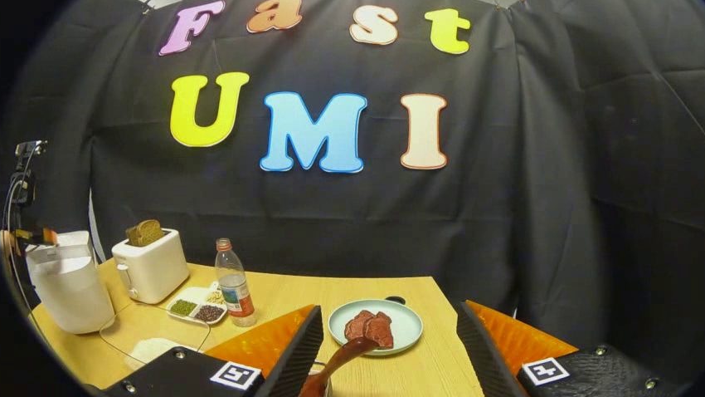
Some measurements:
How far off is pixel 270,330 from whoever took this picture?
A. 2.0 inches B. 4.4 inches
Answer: B
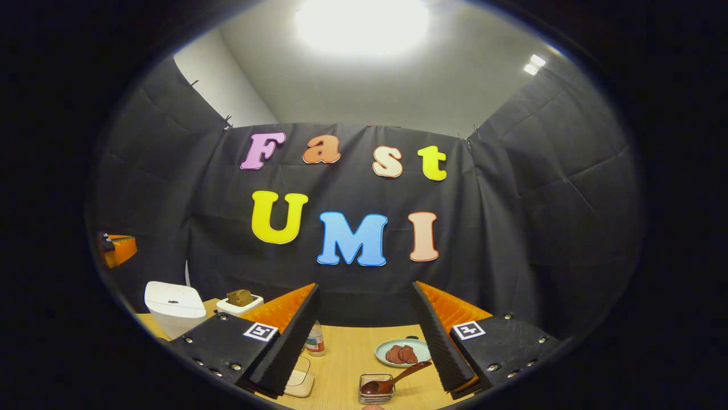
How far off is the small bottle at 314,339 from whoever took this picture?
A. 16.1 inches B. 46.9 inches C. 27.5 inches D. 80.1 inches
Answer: A
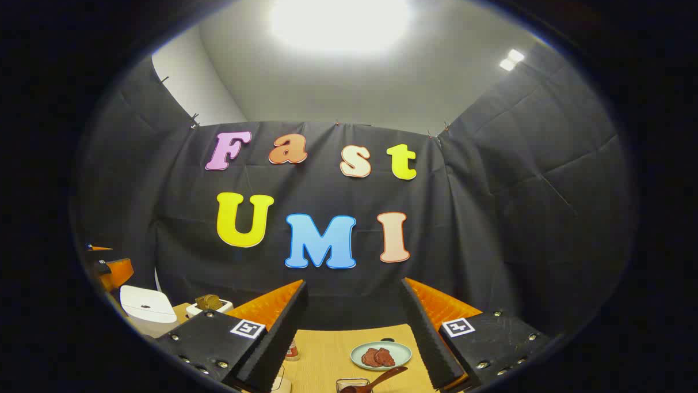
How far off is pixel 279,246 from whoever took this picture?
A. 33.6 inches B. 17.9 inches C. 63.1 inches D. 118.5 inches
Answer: A
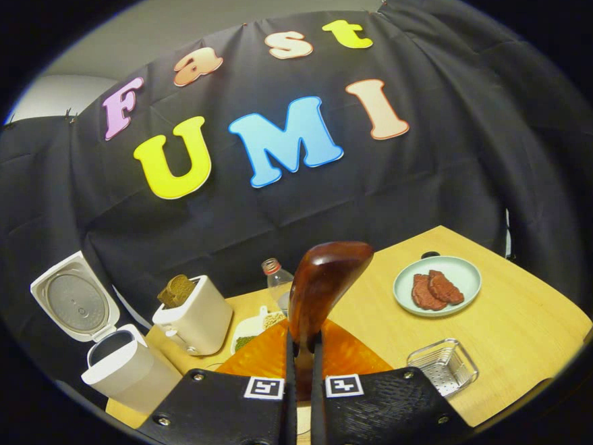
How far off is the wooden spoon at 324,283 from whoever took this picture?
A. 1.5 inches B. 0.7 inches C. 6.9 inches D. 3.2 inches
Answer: D
